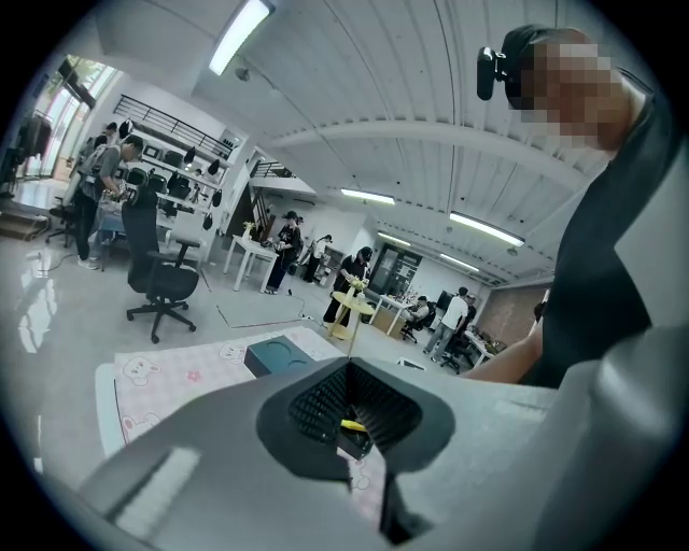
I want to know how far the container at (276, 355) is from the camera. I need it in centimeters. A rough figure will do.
42 cm
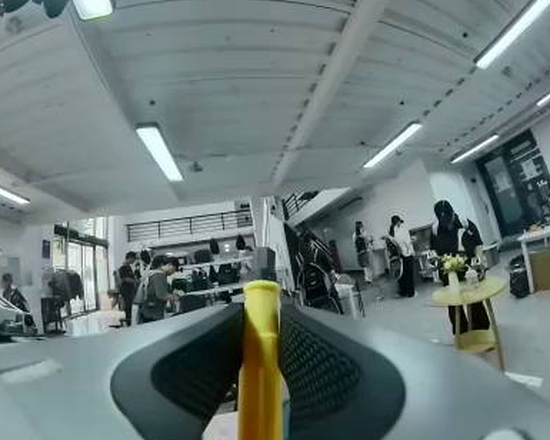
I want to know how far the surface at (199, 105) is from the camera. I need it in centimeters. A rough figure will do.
187 cm
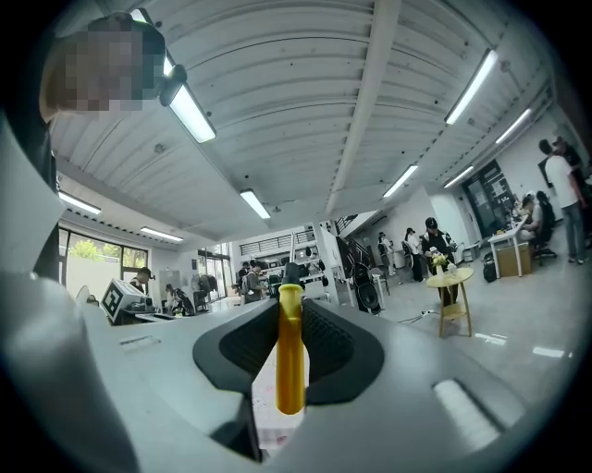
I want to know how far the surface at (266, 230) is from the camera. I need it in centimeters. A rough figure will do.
438 cm
